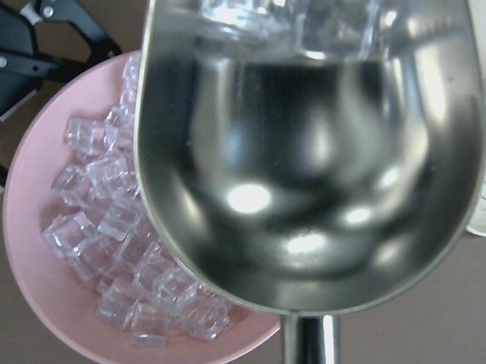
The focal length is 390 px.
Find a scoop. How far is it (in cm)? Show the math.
Position in the image: (305, 169)
Edge pixels: (144, 203), (476, 203)
Size in the image = 476 − 144 = 332 px
Real size ≈ 9.8 cm
Distance = focal length × real size / size in the image = 390 × 9.8 / 332 = 11.5 cm
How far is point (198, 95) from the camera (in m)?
0.121
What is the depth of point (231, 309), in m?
0.289
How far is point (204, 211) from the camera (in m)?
0.120
